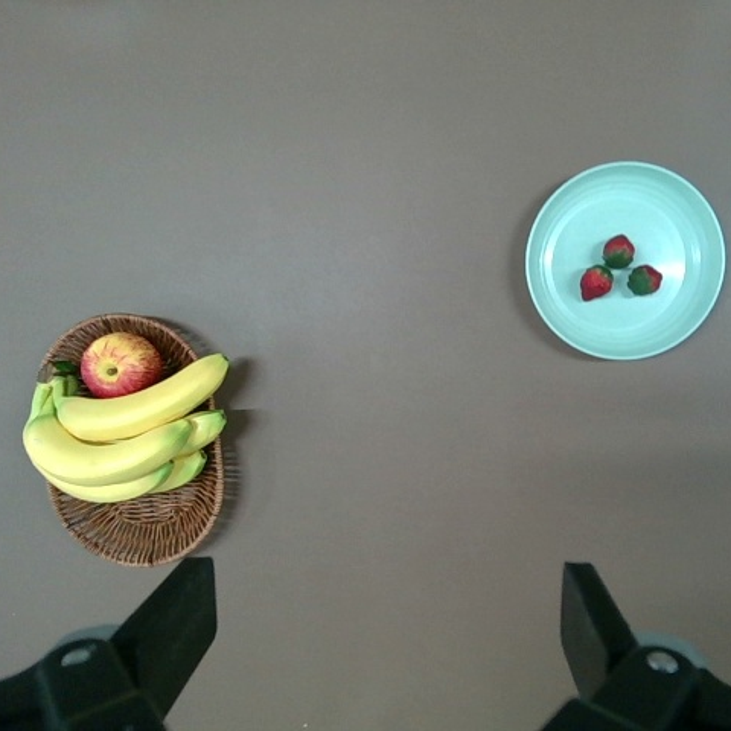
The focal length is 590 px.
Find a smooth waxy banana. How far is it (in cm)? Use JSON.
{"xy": [95, 419], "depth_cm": 57.4}
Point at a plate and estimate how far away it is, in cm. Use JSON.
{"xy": [643, 201], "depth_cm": 60.8}
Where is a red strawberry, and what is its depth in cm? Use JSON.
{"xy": [596, 282], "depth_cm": 59.1}
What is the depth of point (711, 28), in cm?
59.6
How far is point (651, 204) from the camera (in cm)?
60.7
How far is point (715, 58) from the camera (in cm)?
59.8
